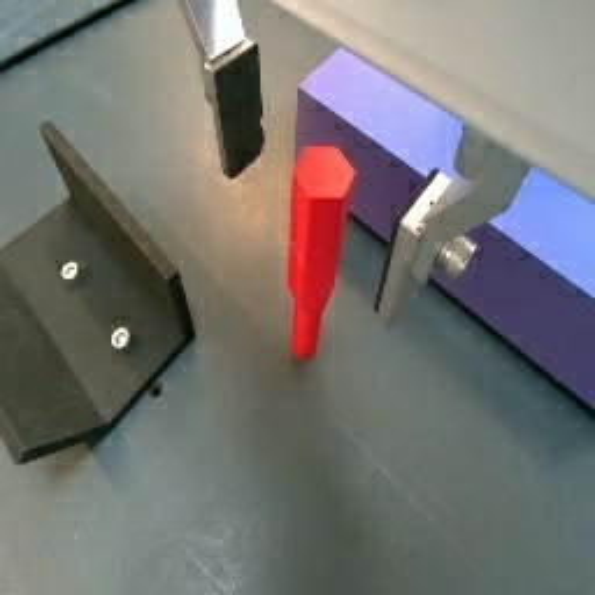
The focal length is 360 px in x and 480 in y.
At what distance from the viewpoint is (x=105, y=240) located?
0.22m

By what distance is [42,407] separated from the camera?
163mm

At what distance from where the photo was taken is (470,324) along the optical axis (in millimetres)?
220

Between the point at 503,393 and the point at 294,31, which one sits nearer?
the point at 503,393

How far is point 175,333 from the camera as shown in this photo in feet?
0.66

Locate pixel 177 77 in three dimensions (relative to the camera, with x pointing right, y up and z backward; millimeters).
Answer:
(-97, 141, -309)

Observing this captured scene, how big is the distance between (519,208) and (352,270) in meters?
0.10

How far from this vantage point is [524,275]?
0.18 m

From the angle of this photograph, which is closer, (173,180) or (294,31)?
(173,180)

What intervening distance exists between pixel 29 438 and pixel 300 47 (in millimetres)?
311

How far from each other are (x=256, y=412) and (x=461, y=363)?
0.12 meters

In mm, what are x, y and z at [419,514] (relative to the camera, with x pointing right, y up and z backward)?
(62, -79, -174)

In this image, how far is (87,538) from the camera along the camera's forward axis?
16.4cm

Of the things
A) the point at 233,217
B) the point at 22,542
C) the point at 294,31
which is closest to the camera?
the point at 22,542

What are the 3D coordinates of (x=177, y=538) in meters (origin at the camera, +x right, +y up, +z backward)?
(-0.052, -0.083, -0.166)

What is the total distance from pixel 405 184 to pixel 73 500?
211mm

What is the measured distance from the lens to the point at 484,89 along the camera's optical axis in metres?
0.06

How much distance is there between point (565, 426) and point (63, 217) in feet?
1.03

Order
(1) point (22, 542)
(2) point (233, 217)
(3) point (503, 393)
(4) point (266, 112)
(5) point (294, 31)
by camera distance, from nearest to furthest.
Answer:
(1) point (22, 542) → (3) point (503, 393) → (2) point (233, 217) → (4) point (266, 112) → (5) point (294, 31)

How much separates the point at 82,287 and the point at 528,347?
0.850 ft

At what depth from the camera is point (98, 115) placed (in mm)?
285

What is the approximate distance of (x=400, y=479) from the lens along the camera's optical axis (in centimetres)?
18.1

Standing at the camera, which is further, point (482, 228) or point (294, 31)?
point (294, 31)
